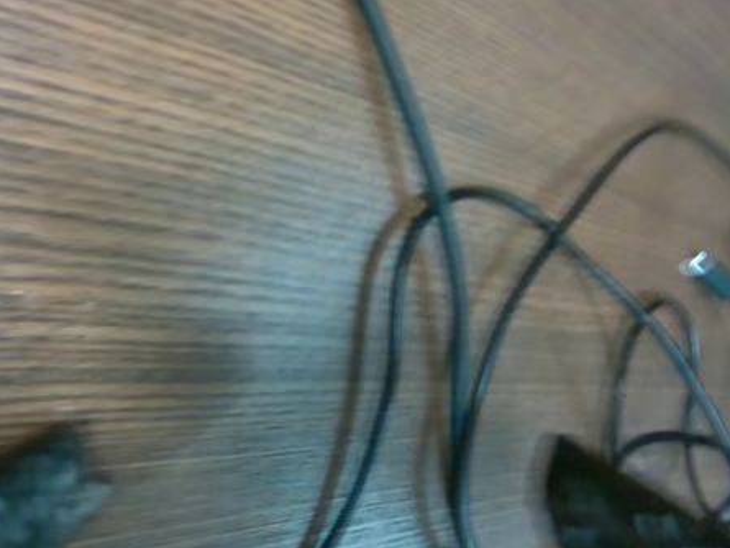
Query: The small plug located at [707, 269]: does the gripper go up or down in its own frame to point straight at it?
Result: down
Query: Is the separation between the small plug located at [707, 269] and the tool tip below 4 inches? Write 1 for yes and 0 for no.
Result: 0
